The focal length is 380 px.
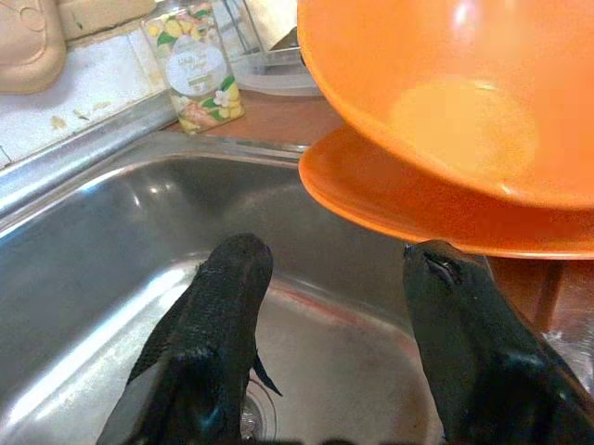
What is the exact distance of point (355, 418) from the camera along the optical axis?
0.30 metres

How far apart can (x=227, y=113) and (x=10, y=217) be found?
0.770ft

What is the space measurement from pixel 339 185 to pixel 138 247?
0.28 meters

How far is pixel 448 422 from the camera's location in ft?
0.23

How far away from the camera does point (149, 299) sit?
423 millimetres

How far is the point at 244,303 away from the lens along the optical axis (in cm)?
7.3

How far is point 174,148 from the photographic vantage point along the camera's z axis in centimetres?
38.9

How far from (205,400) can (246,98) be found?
0.47m

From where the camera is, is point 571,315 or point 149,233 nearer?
point 571,315

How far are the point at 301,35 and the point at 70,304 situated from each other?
1.129 ft

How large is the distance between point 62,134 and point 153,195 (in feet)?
0.45

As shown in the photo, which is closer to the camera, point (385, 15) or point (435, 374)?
point (435, 374)

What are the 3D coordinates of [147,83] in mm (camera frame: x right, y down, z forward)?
(-198, -182, 479)

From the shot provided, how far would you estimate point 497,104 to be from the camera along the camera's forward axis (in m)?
0.21

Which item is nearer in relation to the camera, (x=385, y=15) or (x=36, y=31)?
(x=385, y=15)

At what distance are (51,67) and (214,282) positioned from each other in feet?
1.40

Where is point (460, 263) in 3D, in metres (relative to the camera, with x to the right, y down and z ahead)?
(0.034, 0.008, 0.080)

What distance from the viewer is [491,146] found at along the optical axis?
0.20m

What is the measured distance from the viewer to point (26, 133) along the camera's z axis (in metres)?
0.39

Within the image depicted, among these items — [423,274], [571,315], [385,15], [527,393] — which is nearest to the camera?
[527,393]

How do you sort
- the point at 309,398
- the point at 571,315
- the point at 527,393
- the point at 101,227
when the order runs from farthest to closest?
the point at 101,227, the point at 309,398, the point at 571,315, the point at 527,393

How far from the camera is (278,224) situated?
0.36m

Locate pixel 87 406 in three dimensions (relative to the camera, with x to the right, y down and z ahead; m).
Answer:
(-0.198, 0.169, 0.347)
